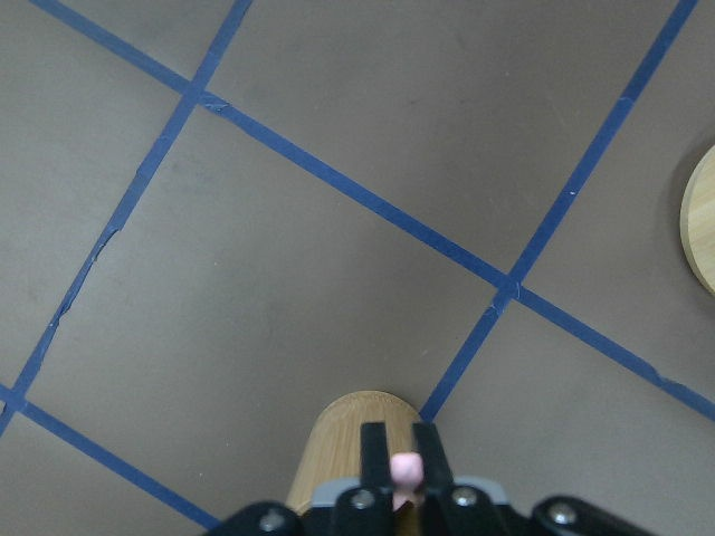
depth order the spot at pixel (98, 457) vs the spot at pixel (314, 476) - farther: The spot at pixel (98, 457).
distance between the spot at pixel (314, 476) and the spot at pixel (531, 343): 17.1 centimeters.
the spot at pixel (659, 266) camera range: 32.6 centimeters.
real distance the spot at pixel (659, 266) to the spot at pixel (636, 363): 6.4 centimeters.
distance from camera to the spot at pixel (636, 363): 33.0 centimeters.
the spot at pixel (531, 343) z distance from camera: 33.2 centimeters.
